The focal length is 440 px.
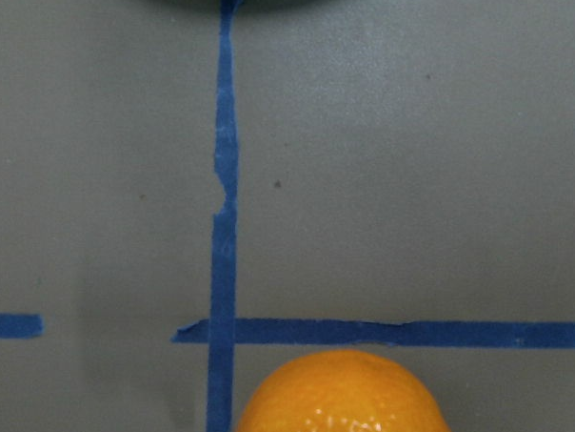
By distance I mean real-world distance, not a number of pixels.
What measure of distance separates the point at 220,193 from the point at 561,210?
134 millimetres

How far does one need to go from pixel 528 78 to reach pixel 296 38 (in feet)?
0.312

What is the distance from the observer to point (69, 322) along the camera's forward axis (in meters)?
0.176

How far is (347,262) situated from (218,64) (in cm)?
9.7

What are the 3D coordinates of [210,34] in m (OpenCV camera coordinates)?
(-0.032, -0.076, 0.184)

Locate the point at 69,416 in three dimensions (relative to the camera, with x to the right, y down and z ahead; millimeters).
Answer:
(-86, 79, 172)

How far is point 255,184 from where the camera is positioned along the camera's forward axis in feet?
0.583

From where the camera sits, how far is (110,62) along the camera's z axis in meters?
0.185

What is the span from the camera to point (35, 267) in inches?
7.02

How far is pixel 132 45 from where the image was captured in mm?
185

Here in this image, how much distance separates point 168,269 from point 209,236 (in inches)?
0.84

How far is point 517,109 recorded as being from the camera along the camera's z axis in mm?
176

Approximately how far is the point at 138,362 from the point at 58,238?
0.060 metres

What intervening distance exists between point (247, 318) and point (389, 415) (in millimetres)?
68

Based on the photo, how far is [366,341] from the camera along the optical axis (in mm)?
170

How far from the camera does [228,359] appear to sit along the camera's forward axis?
0.171m

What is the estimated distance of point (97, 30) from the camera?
18.7 centimetres

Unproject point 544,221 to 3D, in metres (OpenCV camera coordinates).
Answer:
(0.100, 0.002, 0.172)
